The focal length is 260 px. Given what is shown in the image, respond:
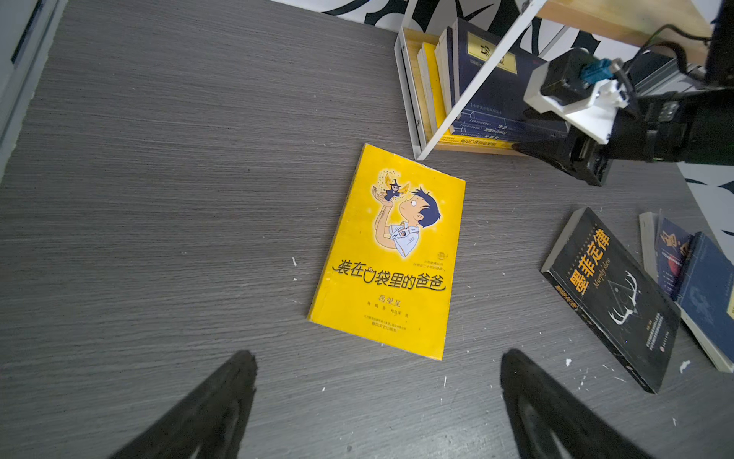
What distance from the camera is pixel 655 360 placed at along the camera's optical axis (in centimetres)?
36.2

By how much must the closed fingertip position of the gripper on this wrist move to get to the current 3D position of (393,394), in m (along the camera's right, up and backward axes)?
(0.018, -0.117, -0.169)

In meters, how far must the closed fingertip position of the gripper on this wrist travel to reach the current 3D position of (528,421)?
0.052

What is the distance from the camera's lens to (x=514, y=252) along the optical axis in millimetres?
370

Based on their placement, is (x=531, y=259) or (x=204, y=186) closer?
(x=204, y=186)

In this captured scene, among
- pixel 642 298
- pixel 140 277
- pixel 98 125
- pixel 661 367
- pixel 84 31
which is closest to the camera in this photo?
pixel 140 277

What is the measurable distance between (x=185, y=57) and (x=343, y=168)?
229 mm

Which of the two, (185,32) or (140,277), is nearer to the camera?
(140,277)

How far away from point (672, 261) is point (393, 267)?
1.717 ft

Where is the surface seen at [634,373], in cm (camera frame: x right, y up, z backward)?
(35.5, -19.9, -35.3)

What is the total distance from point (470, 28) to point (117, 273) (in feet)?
1.535

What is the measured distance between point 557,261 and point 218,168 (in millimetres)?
454

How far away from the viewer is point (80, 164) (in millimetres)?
245

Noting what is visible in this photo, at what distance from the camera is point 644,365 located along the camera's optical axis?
1.162ft

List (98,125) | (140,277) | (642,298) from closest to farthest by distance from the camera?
(140,277) < (98,125) < (642,298)

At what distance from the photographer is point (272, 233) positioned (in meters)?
0.278

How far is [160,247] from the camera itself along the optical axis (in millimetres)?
243

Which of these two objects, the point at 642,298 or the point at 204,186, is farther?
the point at 642,298

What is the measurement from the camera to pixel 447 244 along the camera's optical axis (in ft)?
1.034

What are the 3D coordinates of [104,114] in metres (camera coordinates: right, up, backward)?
(-0.283, 0.101, -0.266)

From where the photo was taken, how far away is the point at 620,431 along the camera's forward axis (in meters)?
0.327

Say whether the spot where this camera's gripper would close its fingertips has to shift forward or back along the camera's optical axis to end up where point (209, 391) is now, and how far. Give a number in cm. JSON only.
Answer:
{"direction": "back", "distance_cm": 2.0}

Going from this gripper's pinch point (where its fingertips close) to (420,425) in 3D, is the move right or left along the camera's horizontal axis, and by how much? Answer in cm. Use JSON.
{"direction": "right", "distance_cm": 4.5}

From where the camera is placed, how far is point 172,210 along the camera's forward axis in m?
0.256

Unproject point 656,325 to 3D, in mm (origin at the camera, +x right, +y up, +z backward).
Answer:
(417, -149, -382)

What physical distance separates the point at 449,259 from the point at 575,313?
0.221 m

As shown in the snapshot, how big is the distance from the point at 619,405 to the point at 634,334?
94mm
